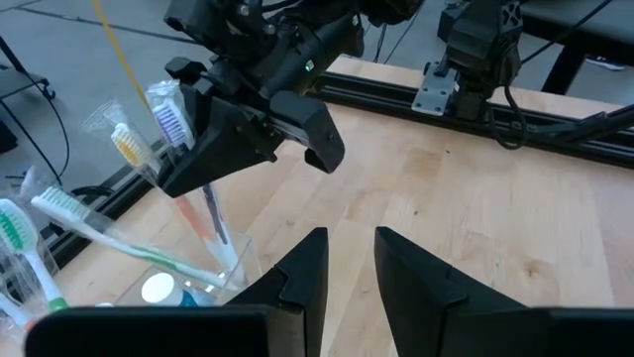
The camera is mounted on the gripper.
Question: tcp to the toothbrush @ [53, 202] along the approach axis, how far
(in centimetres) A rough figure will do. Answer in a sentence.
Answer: The approach-axis offset between the TCP and the toothbrush @ [53, 202] is 9 cm.

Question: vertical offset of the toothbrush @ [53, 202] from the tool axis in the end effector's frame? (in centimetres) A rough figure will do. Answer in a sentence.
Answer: The up/down offset of the toothbrush @ [53, 202] from the tool axis, in the gripper's own frame, is 3 cm down.

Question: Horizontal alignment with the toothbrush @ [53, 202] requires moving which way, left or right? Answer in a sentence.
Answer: The toothbrush @ [53, 202] lies to the gripper's left.

